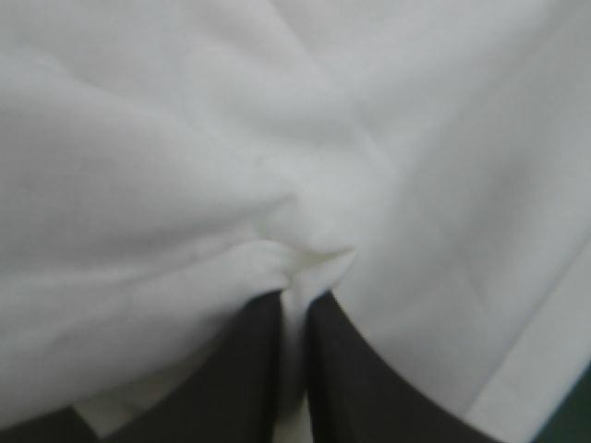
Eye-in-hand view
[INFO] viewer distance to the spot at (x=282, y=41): 11.7 cm.
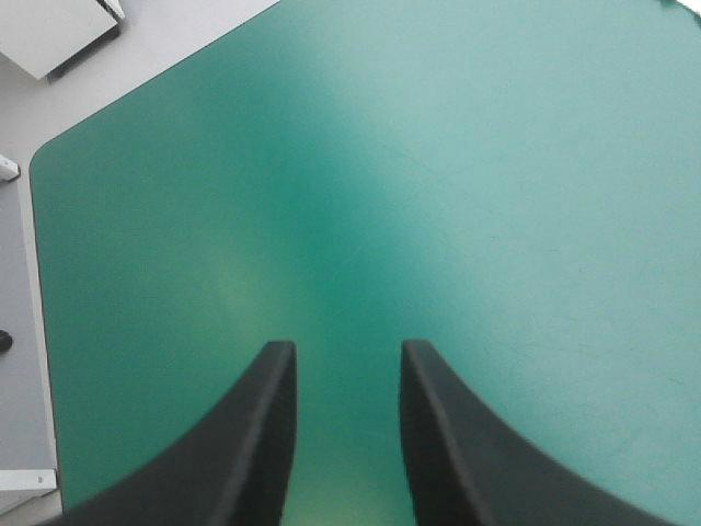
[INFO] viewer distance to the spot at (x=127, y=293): 55.9 cm.
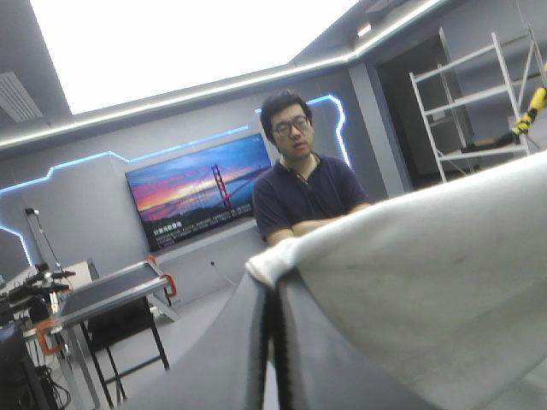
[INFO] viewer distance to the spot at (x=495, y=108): 508.8 cm.
